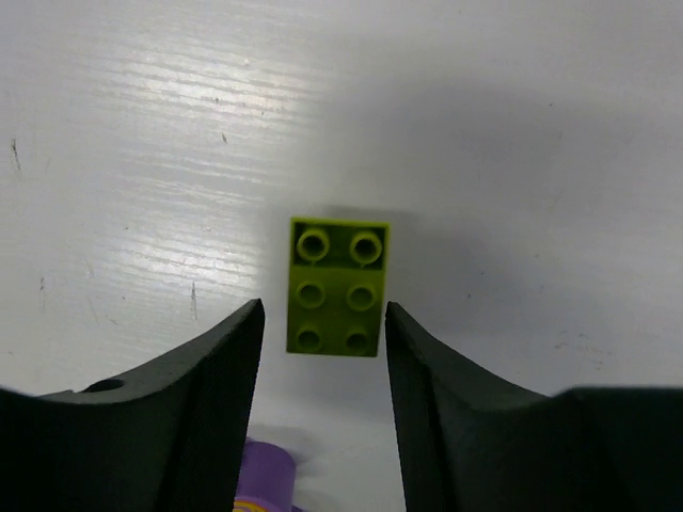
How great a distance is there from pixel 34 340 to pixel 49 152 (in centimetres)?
8.6

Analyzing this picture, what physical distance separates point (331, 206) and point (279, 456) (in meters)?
0.12

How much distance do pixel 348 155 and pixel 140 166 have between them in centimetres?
8.1

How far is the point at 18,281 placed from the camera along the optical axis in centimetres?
17.6

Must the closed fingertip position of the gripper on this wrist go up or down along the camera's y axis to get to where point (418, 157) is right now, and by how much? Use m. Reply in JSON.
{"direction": "up", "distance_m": 0.056}

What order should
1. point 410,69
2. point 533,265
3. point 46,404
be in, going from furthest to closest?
point 533,265
point 410,69
point 46,404

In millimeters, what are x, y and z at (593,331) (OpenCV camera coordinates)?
(110, 32, 180)

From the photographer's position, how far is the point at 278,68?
5.92 inches

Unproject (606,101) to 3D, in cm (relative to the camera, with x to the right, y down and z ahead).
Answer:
(9.8, -5.8, 15.2)

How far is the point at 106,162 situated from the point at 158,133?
24 millimetres

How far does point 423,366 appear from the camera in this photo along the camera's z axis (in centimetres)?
9.0

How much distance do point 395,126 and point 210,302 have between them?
0.10 meters

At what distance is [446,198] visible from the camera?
0.16 meters

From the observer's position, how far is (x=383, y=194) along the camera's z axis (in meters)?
0.16

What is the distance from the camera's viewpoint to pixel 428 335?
0.11m

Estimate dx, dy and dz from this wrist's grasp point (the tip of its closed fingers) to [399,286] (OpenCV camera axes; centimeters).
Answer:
(3.1, -0.6, 2.5)

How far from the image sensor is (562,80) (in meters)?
0.15

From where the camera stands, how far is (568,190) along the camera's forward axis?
162 mm

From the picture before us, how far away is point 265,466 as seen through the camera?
188 mm

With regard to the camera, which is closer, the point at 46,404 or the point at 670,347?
the point at 46,404

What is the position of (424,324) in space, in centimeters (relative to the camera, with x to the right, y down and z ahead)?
(3.6, 2.8, 18.0)

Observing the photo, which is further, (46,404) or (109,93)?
(109,93)

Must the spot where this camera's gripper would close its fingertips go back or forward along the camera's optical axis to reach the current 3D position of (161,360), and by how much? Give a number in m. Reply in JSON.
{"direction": "back", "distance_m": 0.057}

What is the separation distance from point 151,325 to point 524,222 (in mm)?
163

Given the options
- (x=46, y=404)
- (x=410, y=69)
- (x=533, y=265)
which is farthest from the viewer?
(x=533, y=265)

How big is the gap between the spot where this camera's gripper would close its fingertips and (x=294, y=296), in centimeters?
1.8

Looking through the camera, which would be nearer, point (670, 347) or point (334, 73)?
point (334, 73)
